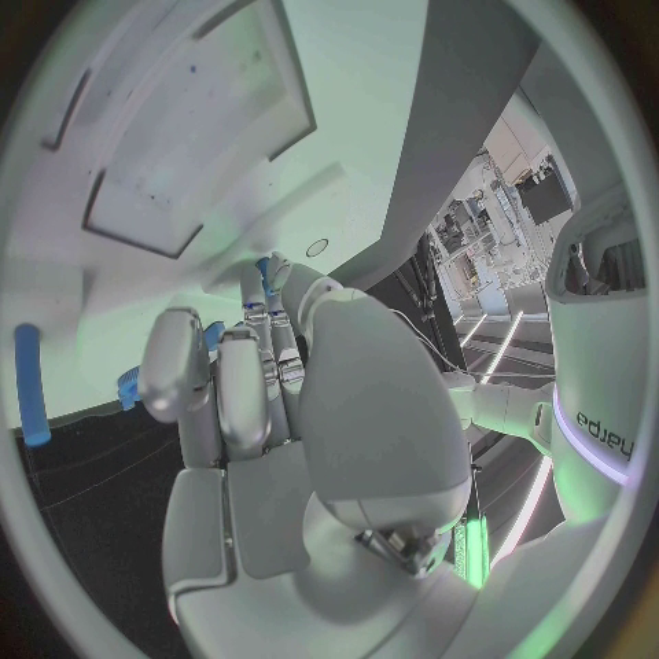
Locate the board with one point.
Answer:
(206, 125)

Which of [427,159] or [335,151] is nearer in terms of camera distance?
[335,151]

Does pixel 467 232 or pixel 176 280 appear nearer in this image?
pixel 176 280

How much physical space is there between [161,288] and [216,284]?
40mm

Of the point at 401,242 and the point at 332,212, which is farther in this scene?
the point at 401,242

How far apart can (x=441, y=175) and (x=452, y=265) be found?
3.788m

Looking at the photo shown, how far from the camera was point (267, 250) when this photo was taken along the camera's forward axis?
4.86 inches

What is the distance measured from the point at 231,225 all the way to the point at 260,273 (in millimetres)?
43

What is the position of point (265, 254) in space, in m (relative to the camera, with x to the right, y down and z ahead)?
(-0.041, -0.043, 0.126)

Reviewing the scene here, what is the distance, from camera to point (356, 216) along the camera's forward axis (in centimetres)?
15.7

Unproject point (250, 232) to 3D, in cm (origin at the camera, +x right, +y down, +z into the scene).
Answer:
(-4.2, -4.5, 10.0)

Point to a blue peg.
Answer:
(32, 385)

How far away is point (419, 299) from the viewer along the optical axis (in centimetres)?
66.0

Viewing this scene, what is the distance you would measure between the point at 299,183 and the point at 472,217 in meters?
3.719

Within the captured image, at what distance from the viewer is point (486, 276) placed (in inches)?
104.68

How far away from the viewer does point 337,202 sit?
123 millimetres

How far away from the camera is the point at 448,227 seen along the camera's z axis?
2766 mm

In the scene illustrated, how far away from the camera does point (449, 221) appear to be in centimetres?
272.6

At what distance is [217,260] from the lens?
102 mm
